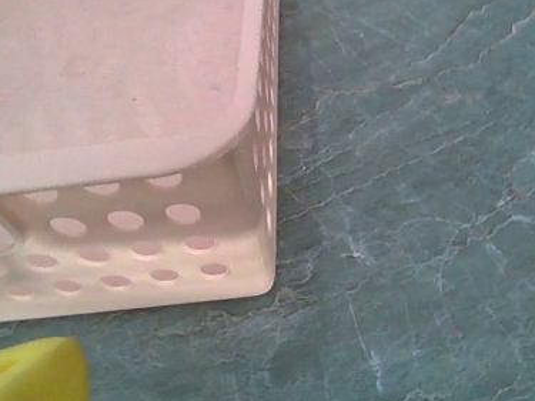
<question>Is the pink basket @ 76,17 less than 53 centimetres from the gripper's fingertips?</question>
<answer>yep</answer>
